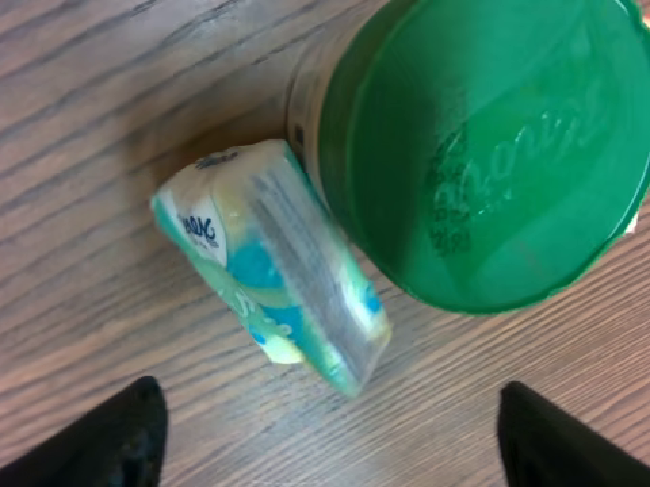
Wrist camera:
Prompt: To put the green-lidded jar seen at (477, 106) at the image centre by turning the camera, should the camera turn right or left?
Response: right

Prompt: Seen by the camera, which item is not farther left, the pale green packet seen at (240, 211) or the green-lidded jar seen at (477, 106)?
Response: the green-lidded jar

